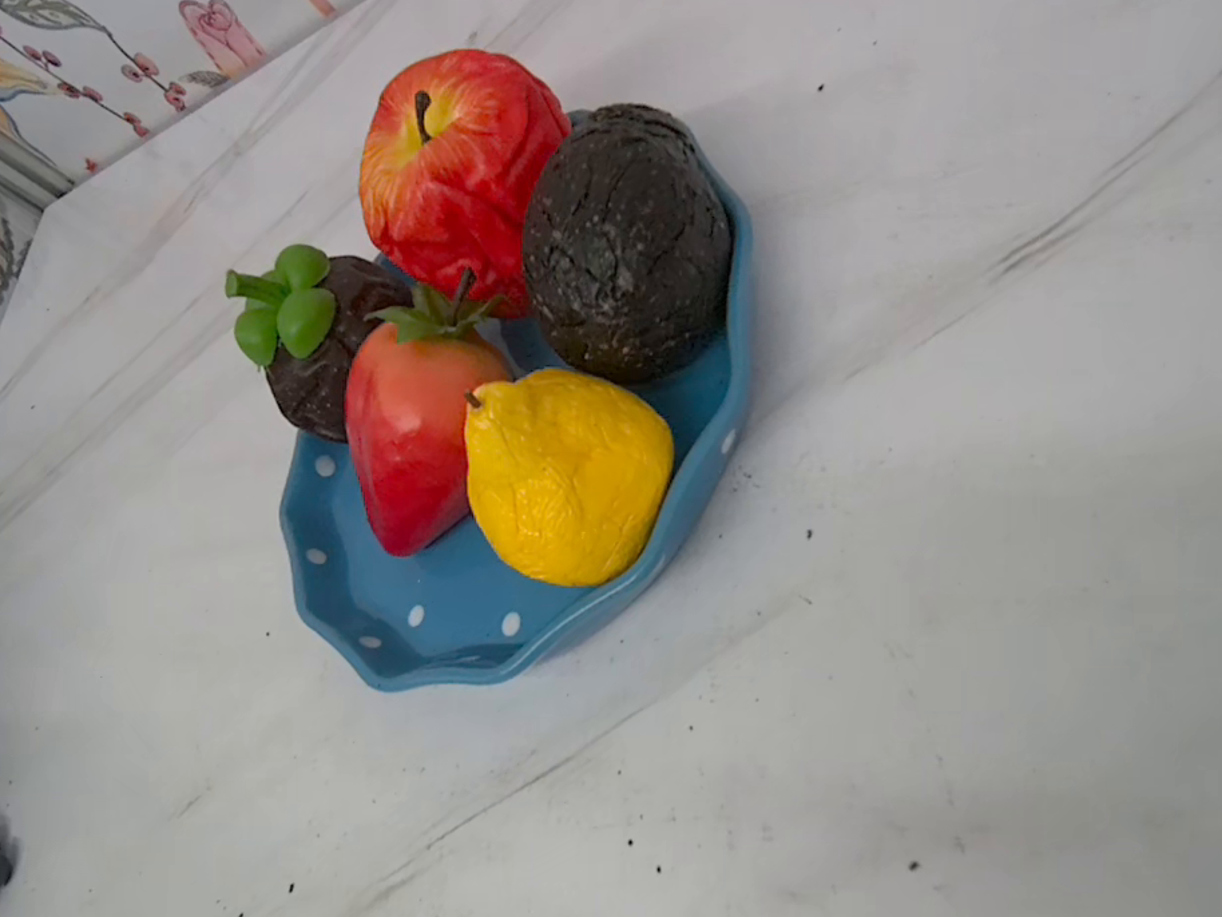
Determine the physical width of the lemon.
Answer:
2.1 inches, roughly.
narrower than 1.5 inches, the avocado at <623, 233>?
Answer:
nope
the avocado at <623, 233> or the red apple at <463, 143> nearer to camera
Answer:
The nearer one is the avocado.
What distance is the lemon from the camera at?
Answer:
About 9.0 inches from the camera.
